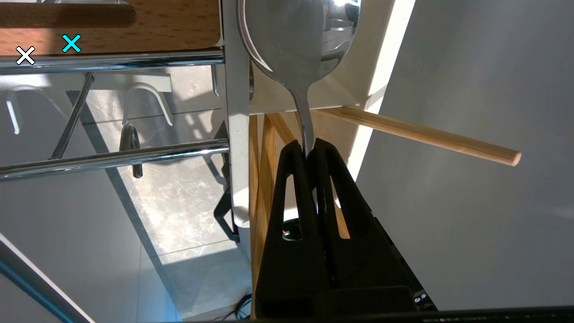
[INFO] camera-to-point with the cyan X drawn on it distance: 9.9 centimeters.
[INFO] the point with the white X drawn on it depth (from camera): 9.9 centimeters.
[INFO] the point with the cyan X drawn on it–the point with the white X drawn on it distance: 1.6 centimeters.
